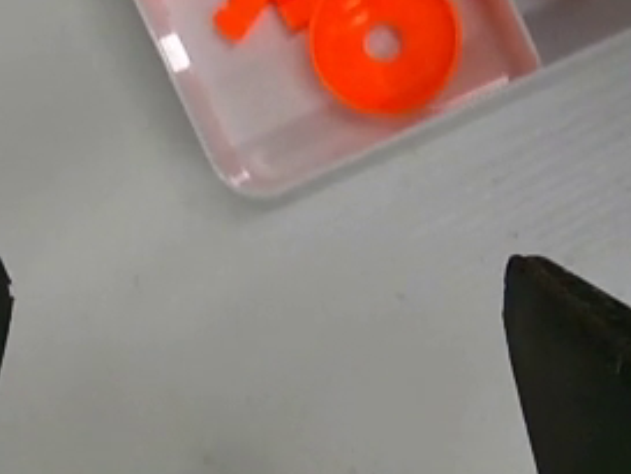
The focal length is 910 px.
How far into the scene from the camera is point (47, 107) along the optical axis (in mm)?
311

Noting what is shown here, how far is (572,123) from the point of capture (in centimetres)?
30.5

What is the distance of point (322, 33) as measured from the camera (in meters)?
0.284

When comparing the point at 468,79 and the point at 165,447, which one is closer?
the point at 468,79

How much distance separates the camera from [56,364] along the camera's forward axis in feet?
1.061

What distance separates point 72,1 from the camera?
1.004 feet

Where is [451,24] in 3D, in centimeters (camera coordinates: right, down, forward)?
(4.3, -6.7, 28.4)

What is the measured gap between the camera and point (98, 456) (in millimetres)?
327

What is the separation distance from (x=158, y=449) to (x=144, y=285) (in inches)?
2.33

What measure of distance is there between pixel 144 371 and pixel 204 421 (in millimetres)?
28

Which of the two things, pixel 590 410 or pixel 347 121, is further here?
pixel 347 121

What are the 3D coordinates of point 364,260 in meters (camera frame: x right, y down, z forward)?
(0.016, 0.008, 0.314)

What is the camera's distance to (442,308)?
0.315m

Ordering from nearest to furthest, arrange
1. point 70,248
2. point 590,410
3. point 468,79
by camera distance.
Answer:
point 590,410 → point 468,79 → point 70,248

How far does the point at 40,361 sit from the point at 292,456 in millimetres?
96

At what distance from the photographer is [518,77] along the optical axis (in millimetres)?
263

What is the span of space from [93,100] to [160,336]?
0.086 m

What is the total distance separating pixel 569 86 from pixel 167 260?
14.9 cm

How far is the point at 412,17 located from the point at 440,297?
96mm

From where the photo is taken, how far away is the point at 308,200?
0.312 meters

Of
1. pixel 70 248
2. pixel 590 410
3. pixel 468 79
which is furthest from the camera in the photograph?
pixel 70 248

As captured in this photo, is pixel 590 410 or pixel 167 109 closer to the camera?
pixel 590 410

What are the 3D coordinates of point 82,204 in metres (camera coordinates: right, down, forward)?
(-0.082, -0.011, 0.315)
